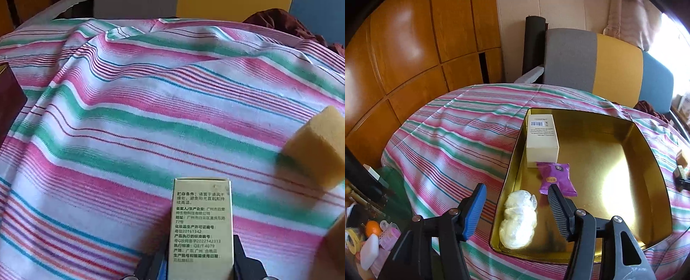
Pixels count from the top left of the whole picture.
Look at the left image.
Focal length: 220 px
Find the distance between the surface at <229, 136> and the camera. Use centimetres. No need to be exact. Reply in plain English.
Its depth is about 17 centimetres.
Find the distance between the striped counter at pixel <119, 134> and the camera. Use centimetres. No need to be exact. Reply in plain English.
Its depth is about 17 centimetres.
Find the distance between the surface at <181, 104> and the camera. Use centimetres. No need to be exact. Reply in plain English.
Its depth is about 19 centimetres.
Find the distance between the surface at <175, 226> and the camera. Use centimetres. No need to be exact. Reply in plain English.
Its depth is about 10 centimetres.
Find the distance between the surface at <218, 242> and the camera. Use centimetres. No need to be exact. Reply in plain English.
Its depth is about 9 centimetres.
Find the distance between the surface at <307, 182> and the camera. Use centimetres. No need to be exact. Reply in plain English.
Its depth is about 15 centimetres.
